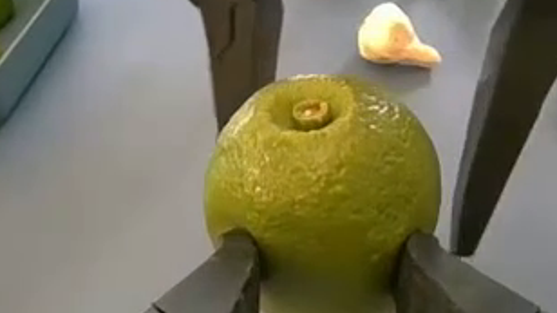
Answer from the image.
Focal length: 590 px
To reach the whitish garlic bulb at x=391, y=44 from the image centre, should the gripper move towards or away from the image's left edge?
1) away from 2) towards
1
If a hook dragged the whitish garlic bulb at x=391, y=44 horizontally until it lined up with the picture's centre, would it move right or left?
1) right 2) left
2
